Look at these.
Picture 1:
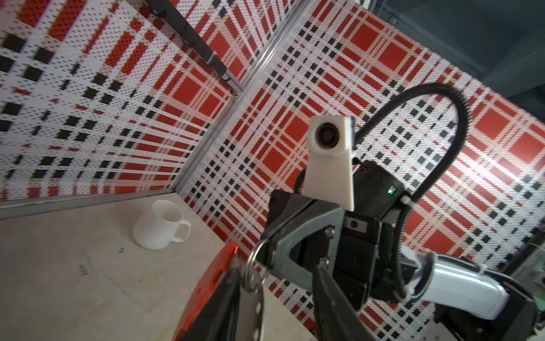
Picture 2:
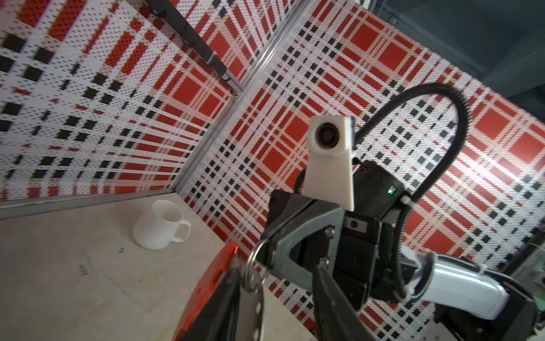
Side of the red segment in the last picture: right.
